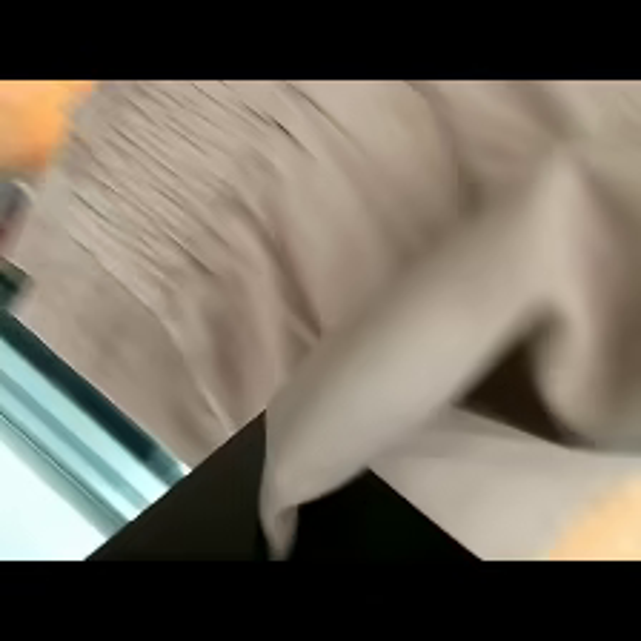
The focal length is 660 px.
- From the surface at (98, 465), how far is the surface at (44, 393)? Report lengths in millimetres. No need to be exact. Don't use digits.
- fifty-one millimetres
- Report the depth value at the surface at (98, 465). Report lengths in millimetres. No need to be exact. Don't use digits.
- three hundred seventy millimetres
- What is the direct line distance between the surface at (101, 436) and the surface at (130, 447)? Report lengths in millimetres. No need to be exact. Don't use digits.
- eighteen millimetres
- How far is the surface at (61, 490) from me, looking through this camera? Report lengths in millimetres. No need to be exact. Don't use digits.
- three hundred seventy-nine millimetres
